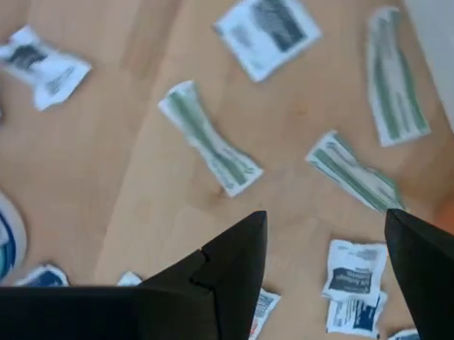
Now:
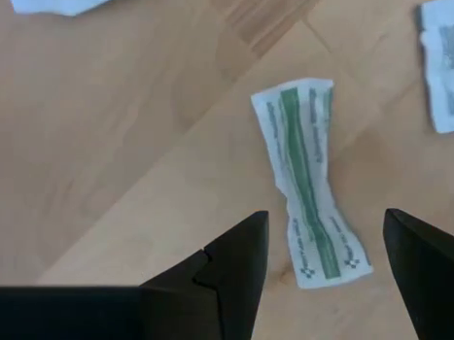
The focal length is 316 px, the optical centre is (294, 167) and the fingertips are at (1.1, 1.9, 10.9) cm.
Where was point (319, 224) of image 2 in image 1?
[220, 155]
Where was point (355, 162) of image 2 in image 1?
[225, 116]
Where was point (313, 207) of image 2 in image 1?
[212, 146]
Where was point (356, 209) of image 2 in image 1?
[240, 139]
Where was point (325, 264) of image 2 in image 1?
[235, 177]
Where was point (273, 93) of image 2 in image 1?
[167, 98]
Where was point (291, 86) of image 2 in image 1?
[173, 91]
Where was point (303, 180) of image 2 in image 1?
[202, 136]
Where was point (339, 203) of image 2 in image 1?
[228, 140]
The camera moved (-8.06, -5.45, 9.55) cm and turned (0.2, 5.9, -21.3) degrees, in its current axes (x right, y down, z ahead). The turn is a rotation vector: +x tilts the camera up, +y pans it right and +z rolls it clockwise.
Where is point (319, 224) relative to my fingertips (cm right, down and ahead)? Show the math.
Match in image 1: (220, 155)
Lens distortion: small
Corrected for the turn = (220, 155) rotated by (-0.2, -5.9, 21.3) degrees = (195, 123)
Disparity in x = 195 - 319 = -124 px
Pixels from centre = 195 - 294 = -99 px
Depth = (focal length * move right - pixels from centre * move ahead) / disparity = (316 * (-8.06) - (-99) * 9.55) / (-124) = (-2546.96 - (-945.45)) / (-124) = -1601.51 / (-124) = 12.9 cm
Right of the camera = (x - centre x) * depth / focal length = (319 - 294) * 12.9 / 316 = 1.0 cm
Down from the camera = (y - centre y) * depth / focal length = (224 - 167) * 12.9 / 316 = 2.3 cm
From the fingertips = (right, down, depth) - fingertips = (1.0, 2.3, 12.9) - (1.1, 1.9, 10.9) = (-0.1, 0.4, 2.0) cm
Is that point where the fingertips would close? no
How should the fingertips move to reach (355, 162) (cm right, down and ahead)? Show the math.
Match in image 1: (225, 116)
Lens distortion: small
Corrected for the turn = (225, 116) rotated by (-0.2, -5.9, 21.3) degrees = (215, 88)
Disparity in x = 215 - 355 = -140 px
Pixels from centre = 215 - 294 = -79 px
Depth = (focal length * move right - pixels from centre * move ahead) / disparity = (316 * (-8.06) - (-79) * 9.55) / (-140) = (-2546.96 - (-754.45)) / (-140) = -1792.51 / (-140) = 12.8 cm
Right of the camera = (x - centre x) * depth / focal length = (355 - 294) * 12.8 / 316 = 2.5 cm
Down from the camera = (y - centre y) * depth / focal length = (162 - 167) * 12.8 / 316 = -0.2 cm
From the fingertips = (right, down, depth) - fingertips = (2.5, -0.2, 12.8) - (1.1, 1.9, 10.9) = (1.4, -2.1, 1.9) cm
Is that point where the fingertips would close? no
